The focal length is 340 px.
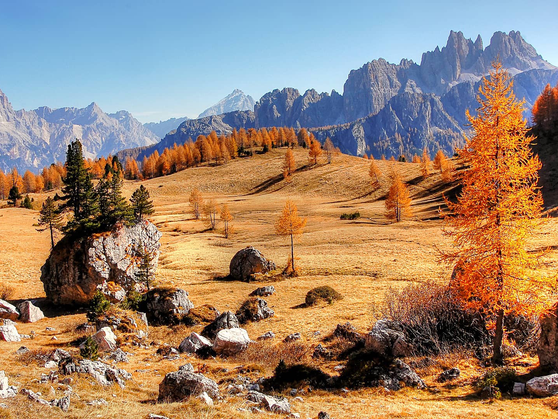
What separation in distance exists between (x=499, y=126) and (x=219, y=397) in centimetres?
1735

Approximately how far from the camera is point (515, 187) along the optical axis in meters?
17.3

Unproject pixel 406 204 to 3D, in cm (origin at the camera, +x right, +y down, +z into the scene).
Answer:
(2851, -102, 7979)

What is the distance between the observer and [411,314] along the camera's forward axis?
2254 cm

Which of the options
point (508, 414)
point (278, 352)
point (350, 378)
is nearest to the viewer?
point (508, 414)

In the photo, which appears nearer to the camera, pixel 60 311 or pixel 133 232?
pixel 60 311

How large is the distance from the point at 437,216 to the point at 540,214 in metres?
67.8

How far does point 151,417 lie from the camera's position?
31.7 ft

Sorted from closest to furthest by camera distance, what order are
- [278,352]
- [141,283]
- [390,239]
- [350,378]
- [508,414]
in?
[508,414]
[350,378]
[278,352]
[141,283]
[390,239]

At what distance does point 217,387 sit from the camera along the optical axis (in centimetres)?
1381

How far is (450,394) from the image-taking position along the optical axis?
1502 centimetres

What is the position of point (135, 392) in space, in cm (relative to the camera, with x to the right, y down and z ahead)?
(-608, 773, 1379)

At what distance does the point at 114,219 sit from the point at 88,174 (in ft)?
26.8

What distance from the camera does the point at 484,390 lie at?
1450 centimetres

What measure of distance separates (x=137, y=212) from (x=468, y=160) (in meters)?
36.8

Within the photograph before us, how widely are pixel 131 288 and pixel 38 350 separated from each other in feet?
58.4

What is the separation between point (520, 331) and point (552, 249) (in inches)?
1361

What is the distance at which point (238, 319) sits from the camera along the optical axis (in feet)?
102

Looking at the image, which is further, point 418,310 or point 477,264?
point 418,310

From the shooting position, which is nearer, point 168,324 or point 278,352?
point 278,352

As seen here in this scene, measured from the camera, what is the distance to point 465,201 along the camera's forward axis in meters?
17.7

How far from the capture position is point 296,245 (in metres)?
66.3

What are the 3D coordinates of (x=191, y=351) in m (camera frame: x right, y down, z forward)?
(-5.93, 9.57, 22.27)
